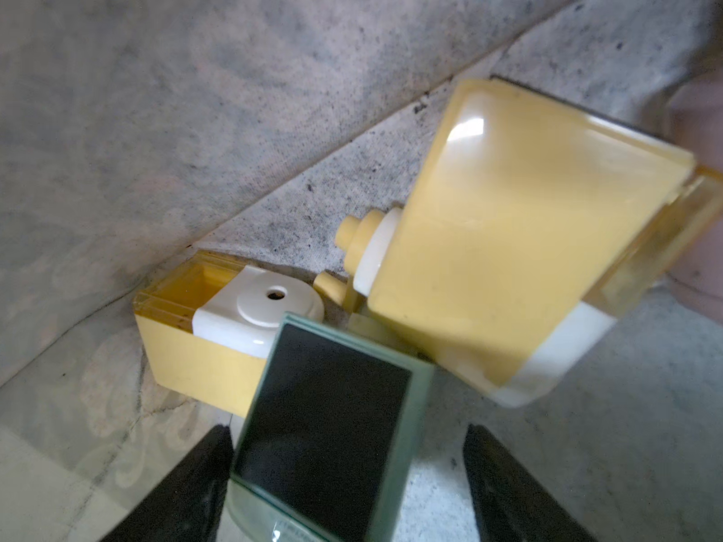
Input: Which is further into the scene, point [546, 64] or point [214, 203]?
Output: point [214, 203]
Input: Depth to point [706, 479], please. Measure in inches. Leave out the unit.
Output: 4.0
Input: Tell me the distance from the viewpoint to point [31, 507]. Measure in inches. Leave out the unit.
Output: 4.2
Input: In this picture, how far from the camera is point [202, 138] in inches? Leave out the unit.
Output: 3.3
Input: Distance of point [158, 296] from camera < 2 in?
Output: No
